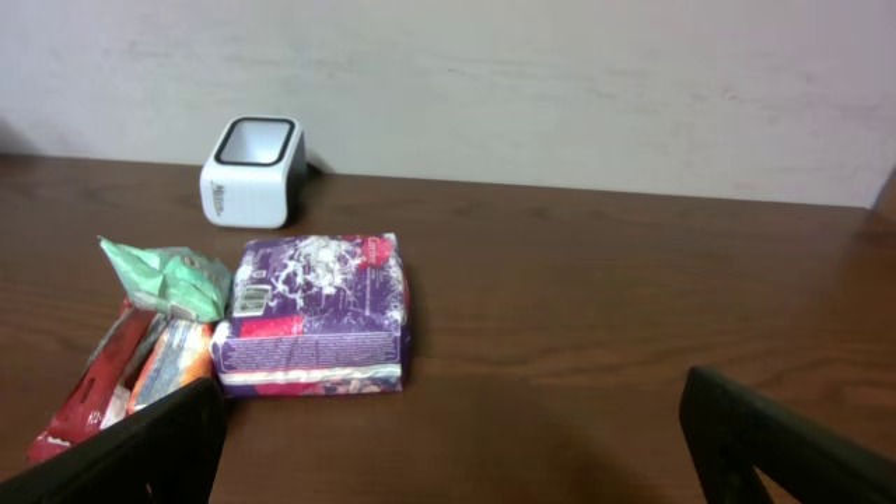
Q: Does the white barcode scanner fail to be nearer the lens than the purple snack pack?
A: Yes.
Q: As the camera sees it, are both 'the gripper isn't left of the purple snack pack' and 'the purple snack pack isn't right of the gripper' true?
A: Yes.
Q: If y coordinates were measured upward from the bottom edge of the photo, which of the white barcode scanner or the purple snack pack would have the larger y?
A: The white barcode scanner.
